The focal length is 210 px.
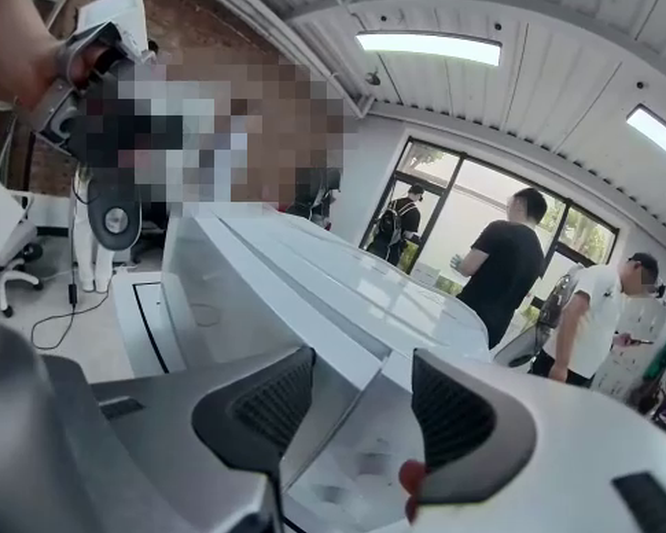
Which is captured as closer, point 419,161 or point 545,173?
point 545,173

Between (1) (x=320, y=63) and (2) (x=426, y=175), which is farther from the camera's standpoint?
(2) (x=426, y=175)

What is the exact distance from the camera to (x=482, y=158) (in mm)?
2288

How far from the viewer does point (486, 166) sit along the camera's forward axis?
91.02 inches

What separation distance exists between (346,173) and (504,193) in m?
2.515

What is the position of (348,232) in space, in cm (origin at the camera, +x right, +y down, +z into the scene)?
(24.3, -55.4, 337.1)

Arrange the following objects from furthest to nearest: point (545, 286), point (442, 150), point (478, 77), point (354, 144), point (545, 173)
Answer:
point (354, 144) → point (442, 150) → point (545, 286) → point (545, 173) → point (478, 77)

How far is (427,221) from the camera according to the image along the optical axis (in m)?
2.880

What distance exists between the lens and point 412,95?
217.9 centimetres

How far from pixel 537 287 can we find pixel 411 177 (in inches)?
93.99

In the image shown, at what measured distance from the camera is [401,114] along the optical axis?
2572 millimetres

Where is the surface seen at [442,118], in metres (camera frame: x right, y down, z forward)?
(1.501, -2.082, 2.241)

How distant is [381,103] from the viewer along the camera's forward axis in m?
2.733

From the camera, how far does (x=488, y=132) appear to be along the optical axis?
193.3cm

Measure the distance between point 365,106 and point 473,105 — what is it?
1.681m

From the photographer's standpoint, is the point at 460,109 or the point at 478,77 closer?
the point at 478,77

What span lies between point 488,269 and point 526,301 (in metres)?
1.661

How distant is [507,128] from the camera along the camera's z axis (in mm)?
1709

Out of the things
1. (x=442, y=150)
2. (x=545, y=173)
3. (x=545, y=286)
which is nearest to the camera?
(x=545, y=173)

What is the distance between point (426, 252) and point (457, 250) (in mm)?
477

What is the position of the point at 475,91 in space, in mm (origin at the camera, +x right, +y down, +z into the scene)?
(1506, -1912, 1476)

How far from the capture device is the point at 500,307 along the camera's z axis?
0.856m

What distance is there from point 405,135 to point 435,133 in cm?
49.2
